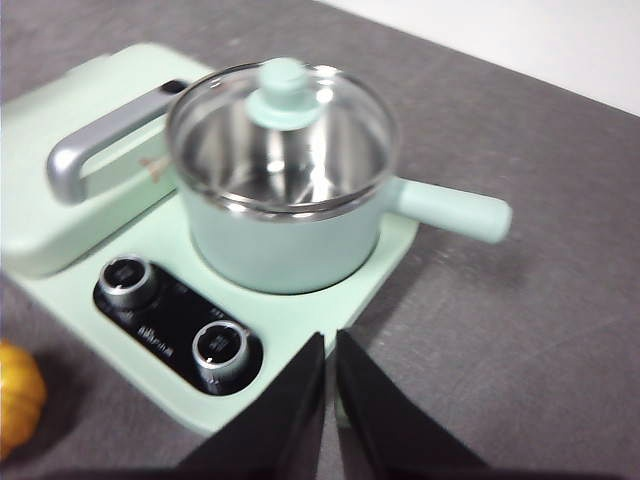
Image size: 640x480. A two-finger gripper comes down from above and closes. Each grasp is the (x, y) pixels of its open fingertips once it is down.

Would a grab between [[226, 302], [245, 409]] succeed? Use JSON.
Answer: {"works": false, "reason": "blocked"}

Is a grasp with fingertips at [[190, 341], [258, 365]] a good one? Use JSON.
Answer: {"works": true}

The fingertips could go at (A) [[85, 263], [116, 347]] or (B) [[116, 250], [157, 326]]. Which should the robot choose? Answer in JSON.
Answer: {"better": "B", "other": "slips"}

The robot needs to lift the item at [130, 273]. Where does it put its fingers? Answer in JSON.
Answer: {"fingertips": [[99, 256], [169, 319]]}

